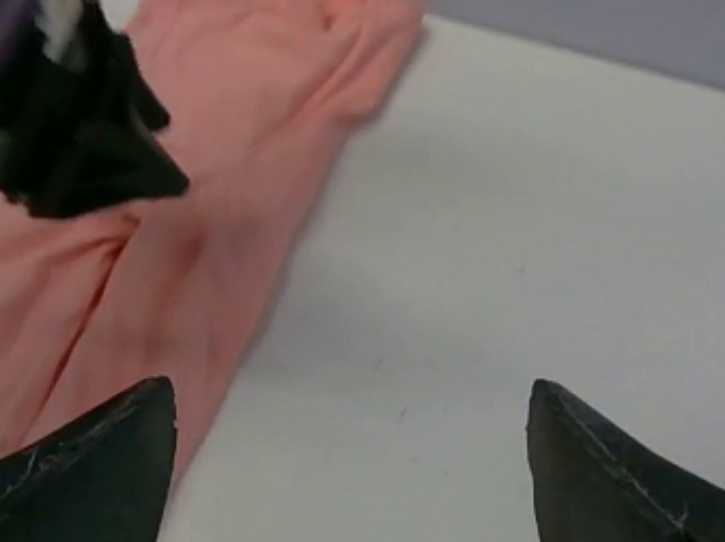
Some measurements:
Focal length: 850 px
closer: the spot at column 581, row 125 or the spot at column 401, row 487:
The spot at column 401, row 487.
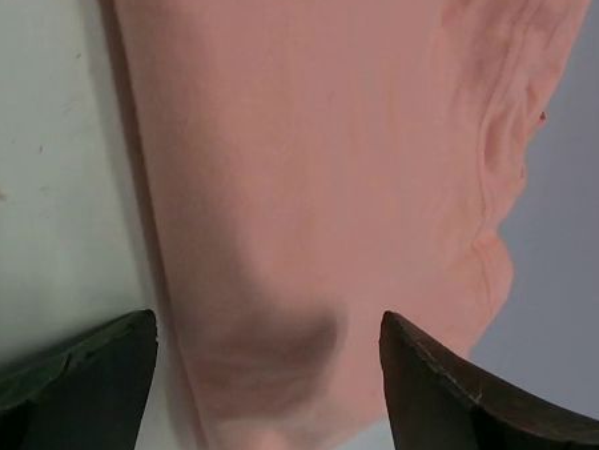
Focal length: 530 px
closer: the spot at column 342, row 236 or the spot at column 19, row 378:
The spot at column 19, row 378.
